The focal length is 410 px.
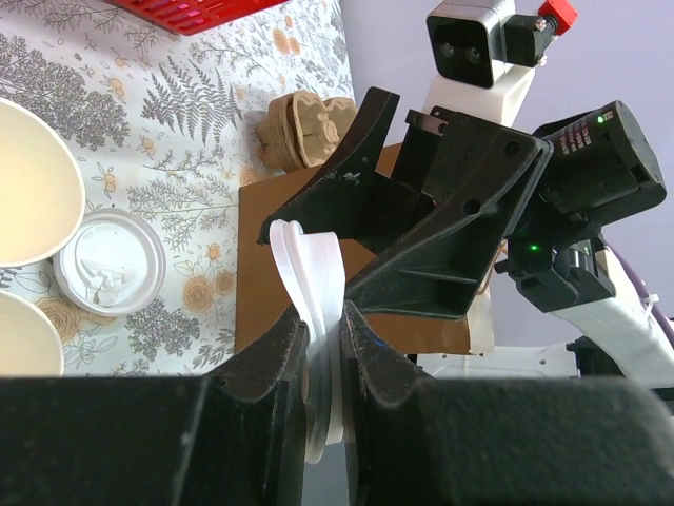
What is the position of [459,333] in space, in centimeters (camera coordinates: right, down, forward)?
(11.6, 6.8, 36.6)

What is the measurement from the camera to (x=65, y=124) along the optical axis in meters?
0.347

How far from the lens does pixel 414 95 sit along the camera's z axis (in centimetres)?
83.8

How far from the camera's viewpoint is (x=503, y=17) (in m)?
0.204

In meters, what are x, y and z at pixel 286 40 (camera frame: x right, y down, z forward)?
(-0.068, -0.349, 0.663)

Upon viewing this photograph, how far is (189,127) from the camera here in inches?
18.27

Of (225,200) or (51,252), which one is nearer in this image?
(51,252)

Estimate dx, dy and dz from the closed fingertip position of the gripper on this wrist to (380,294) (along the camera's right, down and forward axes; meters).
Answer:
(0.026, 0.000, 0.048)

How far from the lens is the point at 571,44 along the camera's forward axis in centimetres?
69.9

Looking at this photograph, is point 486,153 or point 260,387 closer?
point 260,387

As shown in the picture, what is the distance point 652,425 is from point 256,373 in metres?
0.062

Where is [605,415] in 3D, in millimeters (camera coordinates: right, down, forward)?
(21, 12, 31)

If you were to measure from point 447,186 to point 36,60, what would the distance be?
0.343m

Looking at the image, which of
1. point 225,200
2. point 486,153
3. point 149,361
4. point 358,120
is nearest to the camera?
point 486,153

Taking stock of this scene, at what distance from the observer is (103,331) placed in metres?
0.354

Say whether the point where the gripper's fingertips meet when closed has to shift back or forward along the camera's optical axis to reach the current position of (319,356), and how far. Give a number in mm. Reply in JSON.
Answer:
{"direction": "back", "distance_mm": 35}

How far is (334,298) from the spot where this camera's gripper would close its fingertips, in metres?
0.026

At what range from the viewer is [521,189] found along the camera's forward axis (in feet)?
0.643

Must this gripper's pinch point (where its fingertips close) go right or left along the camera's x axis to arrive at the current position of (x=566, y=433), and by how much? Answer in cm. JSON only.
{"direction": "right", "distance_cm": 1.9}

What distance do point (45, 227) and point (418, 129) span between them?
23.4cm

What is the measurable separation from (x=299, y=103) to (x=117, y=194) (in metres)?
0.264

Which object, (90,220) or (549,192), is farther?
(90,220)

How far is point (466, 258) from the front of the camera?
0.707ft

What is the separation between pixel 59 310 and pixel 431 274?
0.292 m

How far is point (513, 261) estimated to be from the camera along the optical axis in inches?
12.30

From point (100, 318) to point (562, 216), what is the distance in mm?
373

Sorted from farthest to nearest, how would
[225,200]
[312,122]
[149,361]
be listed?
[312,122]
[225,200]
[149,361]
